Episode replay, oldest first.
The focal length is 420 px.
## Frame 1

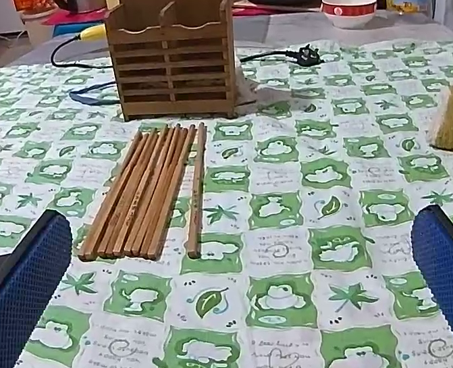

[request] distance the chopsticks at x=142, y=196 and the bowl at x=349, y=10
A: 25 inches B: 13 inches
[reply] A
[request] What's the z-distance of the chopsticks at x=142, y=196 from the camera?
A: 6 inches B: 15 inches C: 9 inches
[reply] B
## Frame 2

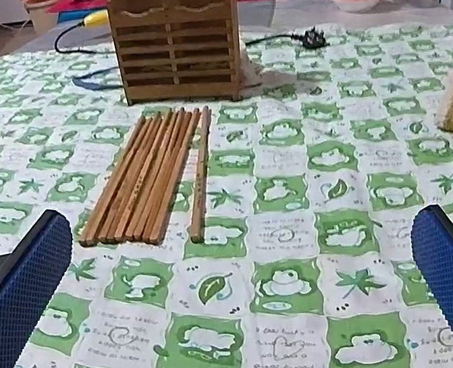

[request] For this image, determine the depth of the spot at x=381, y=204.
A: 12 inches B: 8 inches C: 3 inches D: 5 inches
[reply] A
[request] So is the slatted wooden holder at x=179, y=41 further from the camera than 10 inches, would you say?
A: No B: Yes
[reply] B
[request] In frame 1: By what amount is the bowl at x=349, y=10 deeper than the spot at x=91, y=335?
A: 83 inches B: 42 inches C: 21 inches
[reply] C
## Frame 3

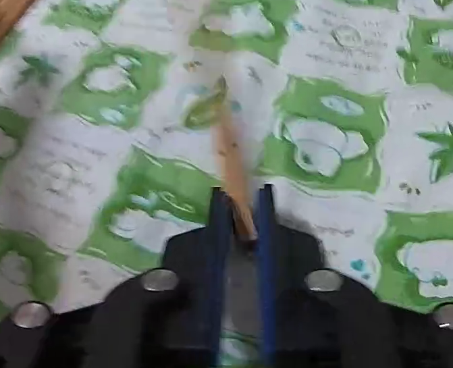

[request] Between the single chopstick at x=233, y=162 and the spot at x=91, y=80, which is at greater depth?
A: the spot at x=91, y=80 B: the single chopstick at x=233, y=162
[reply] A
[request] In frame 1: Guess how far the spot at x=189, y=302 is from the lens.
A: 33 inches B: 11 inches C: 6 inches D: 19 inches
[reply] B
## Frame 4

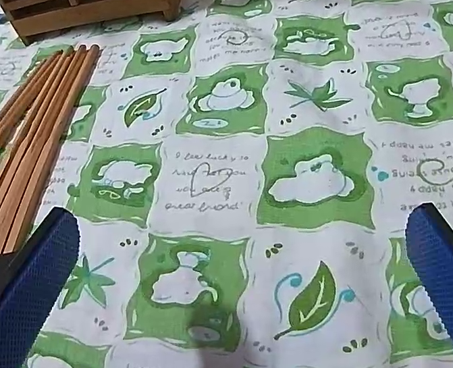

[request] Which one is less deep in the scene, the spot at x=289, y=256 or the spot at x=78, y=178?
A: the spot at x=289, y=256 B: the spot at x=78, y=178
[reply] A
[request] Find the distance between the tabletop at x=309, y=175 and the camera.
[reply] 6 inches
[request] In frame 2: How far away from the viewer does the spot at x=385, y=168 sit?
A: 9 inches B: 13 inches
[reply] B
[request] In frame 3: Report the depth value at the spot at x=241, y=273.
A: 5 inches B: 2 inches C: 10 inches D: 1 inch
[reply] A
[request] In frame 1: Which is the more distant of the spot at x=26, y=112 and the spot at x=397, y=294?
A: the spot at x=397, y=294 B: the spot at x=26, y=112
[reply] B
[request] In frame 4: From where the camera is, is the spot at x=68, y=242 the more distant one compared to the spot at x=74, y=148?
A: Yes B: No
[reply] B
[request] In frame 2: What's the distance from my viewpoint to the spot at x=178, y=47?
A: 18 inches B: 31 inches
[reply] A
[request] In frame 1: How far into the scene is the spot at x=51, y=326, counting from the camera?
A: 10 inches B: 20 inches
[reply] A
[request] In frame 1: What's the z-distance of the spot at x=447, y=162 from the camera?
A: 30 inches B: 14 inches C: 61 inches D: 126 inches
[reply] B
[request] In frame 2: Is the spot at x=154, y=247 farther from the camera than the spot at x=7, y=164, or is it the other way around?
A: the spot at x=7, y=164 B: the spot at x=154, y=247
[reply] A
